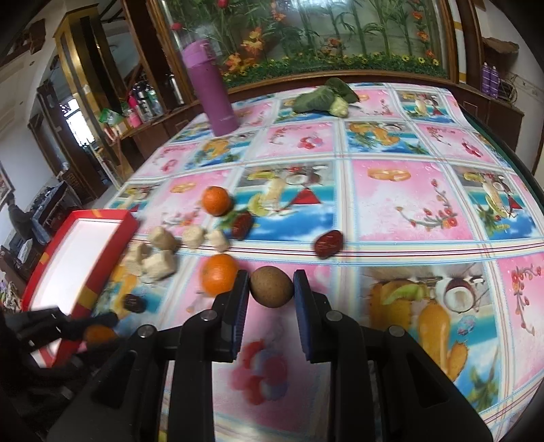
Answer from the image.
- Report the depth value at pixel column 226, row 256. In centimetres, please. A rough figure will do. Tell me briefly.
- Approximately 15 centimeters.
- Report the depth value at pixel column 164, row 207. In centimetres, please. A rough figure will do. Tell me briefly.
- Approximately 28 centimeters.
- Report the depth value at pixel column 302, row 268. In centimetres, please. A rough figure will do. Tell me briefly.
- Approximately 16 centimeters.
